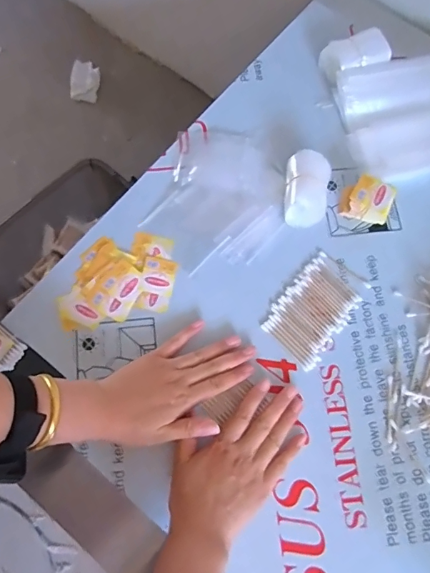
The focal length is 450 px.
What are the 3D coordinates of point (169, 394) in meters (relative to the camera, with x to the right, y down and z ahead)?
(-0.046, 0.110, 0.452)

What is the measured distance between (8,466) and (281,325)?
0.995 ft

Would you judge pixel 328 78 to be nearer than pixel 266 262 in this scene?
No

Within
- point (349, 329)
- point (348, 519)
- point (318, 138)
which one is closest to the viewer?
point (348, 519)

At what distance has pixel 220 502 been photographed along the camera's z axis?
41.9 cm

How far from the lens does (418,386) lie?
1.618ft

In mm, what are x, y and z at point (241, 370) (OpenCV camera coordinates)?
(29, 92, 486)

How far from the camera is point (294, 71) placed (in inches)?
24.32

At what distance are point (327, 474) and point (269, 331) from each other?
0.162 meters

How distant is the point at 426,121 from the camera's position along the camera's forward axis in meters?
0.590

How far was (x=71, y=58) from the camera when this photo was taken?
1.160 metres

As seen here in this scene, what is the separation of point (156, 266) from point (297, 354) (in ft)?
0.629

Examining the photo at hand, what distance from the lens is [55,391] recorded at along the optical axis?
1.324 ft

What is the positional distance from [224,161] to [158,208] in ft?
0.333

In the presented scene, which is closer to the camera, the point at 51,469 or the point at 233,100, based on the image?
the point at 51,469

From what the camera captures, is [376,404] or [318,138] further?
[318,138]

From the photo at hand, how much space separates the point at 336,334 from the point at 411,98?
342 mm

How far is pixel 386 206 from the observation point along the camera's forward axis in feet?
1.706

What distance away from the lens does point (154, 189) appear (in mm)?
559

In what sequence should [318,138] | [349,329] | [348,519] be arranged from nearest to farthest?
[348,519]
[349,329]
[318,138]

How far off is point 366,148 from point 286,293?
0.221 m

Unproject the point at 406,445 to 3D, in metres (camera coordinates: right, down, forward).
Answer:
(0.203, 0.169, 0.475)

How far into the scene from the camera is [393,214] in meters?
0.555
